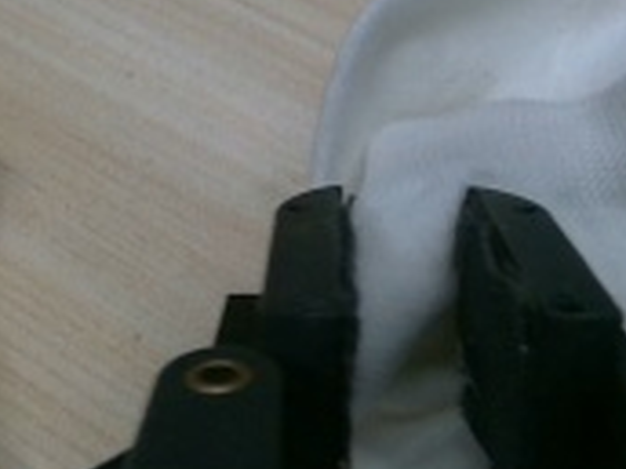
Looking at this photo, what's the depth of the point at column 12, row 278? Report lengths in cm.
Approximately 12.6 centimeters.
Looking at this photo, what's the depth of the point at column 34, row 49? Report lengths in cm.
Approximately 14.3 centimeters.
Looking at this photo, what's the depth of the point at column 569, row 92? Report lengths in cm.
Approximately 12.1 centimeters.
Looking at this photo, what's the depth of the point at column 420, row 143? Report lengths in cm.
Approximately 9.5 centimeters.
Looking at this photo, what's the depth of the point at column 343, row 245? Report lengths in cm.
Approximately 8.3 centimeters.
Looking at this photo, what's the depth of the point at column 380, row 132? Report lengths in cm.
Approximately 10.0 centimeters.
